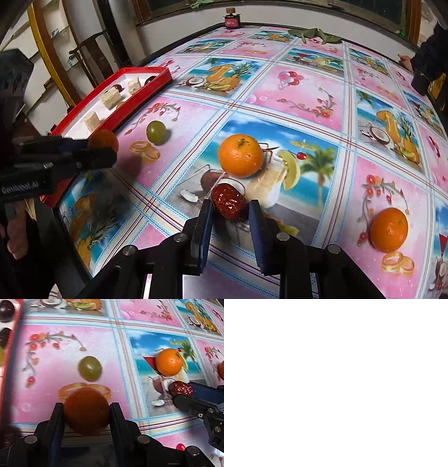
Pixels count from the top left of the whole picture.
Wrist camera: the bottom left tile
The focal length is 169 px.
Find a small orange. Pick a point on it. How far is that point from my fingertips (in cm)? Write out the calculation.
Where the fingertips would meet: pixel (86, 407), depth ~ 13.1 cm
Small orange: pixel (86, 410), depth ~ 10.3 cm
Forward = object depth - fingertip depth = 10.3 - 13.1 = -2.8 cm
Right of the fingertips ~ 0.0 cm
Down from the fingertips ~ -0.5 cm
Distance = sqrt(forward**2 + right**2 + down**2) = sqrt((-2.8)**2 + 0.0**2 + (-0.5)**2) = 2.8 cm
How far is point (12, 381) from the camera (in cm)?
16.4
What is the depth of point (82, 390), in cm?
11.4
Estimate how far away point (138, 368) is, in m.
0.20
